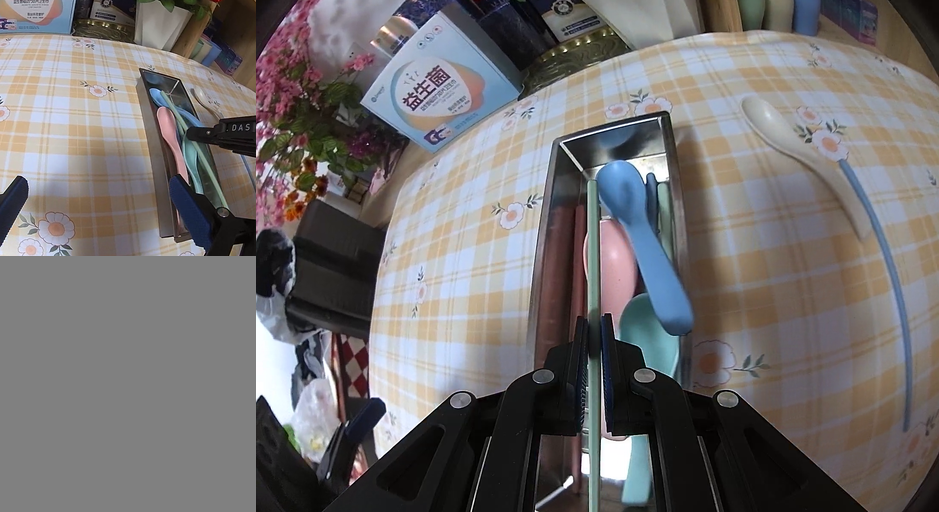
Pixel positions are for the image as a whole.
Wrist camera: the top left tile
Input: What's the camera depth reading for the surface at (13, 84)? Tell me briefly.
Output: 9.5 inches.
Input: Estimate the distance from the camera to the table at (42, 108). Tell me briefly.
Output: Somewhere near 9.3 inches.
Input: Distance of the surface at (109, 131) from the lens? Tell me briefly.
Output: Somewhere near 10.0 inches.
Input: Find the depth of the surface at (13, 216). Answer in a sentence.
Output: That's 2.8 inches.
Input: Looking at this photo, what's the depth of the surface at (116, 142)? Tell me briefly.
Output: 9.8 inches.
Input: I need to know: is the surface at (12, 130) nearer the camera than the surface at (85, 253) is? (yes/no)
Output: No
Input: What's the depth of the surface at (13, 244) in this frame? Tell me briefly.
Output: Estimated at 4.8 inches.
Input: What's the as-the-crow-flies distance from the table at (42, 108) to the surface at (109, 131)? Tell me briefly.
Output: About 4.2 inches, straight-line.
